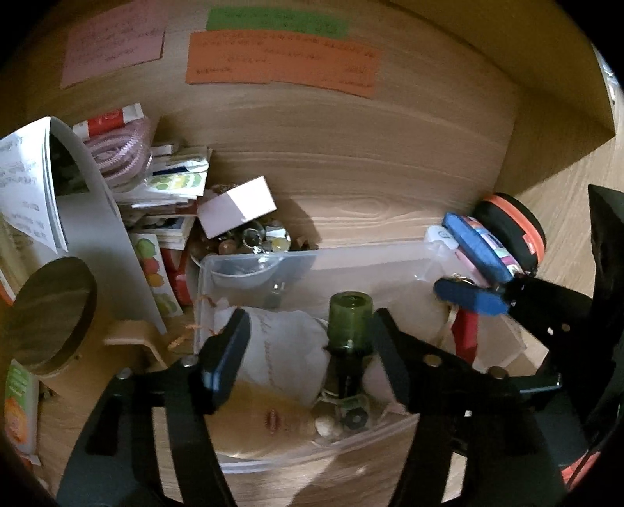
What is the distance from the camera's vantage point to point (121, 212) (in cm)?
13.2

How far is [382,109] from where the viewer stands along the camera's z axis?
24.5 centimetres

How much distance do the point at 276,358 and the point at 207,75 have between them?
0.876ft

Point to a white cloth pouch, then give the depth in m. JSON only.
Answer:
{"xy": [281, 351], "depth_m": 0.162}

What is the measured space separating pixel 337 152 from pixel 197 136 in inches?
6.46

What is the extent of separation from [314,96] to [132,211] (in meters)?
0.21

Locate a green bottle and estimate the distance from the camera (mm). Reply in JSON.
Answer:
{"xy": [349, 324], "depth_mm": 193}

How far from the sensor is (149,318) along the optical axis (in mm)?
181

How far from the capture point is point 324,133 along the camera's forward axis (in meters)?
0.25

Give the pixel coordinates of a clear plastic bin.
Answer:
[296,265]

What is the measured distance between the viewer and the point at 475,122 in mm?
274

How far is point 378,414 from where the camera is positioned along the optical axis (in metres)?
0.15

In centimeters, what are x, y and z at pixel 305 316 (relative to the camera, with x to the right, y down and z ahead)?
(-0.5, 5.4, 20.0)

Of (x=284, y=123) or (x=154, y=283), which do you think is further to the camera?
(x=284, y=123)

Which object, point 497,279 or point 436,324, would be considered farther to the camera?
point 497,279

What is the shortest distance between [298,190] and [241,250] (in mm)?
113

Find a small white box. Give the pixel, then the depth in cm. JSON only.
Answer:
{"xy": [238, 205], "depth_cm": 20.5}

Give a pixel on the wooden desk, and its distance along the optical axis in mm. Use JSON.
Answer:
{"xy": [371, 176], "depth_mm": 302}

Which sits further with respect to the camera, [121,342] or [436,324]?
[436,324]

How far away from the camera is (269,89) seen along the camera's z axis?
0.20m

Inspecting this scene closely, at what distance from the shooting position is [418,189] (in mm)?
334

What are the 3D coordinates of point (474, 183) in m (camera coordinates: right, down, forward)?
(0.293, -0.127, 0.350)
